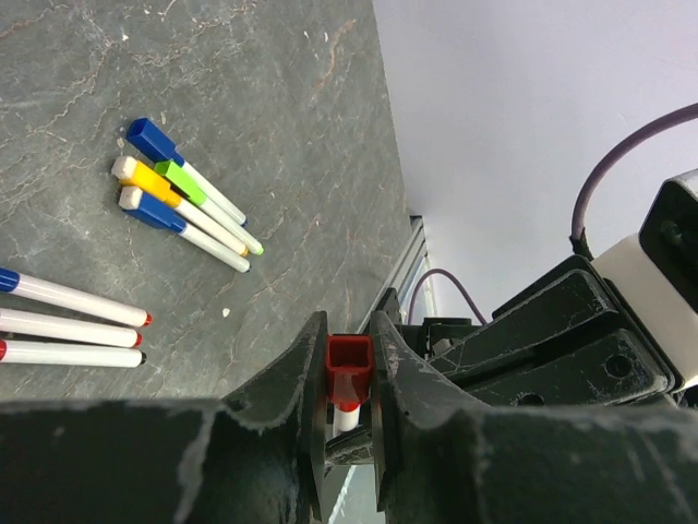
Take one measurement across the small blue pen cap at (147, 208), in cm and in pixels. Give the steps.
Actual size: about 4.1 cm
Edges: (121, 194), (184, 228)
Size in the image = sqrt((184 - 121)^2 + (228 - 194)^2) = 72 px
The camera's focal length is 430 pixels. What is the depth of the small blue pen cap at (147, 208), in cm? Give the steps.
Depth = focal length * actual size / size in the image = 430 * 4.1 / 72 = 24.5 cm
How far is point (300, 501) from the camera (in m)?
0.07
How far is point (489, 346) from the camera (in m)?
0.17
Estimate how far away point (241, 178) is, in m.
0.32
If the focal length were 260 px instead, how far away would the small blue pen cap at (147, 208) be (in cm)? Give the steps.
Depth = focal length * actual size / size in the image = 260 * 4.1 / 72 = 14.8 cm
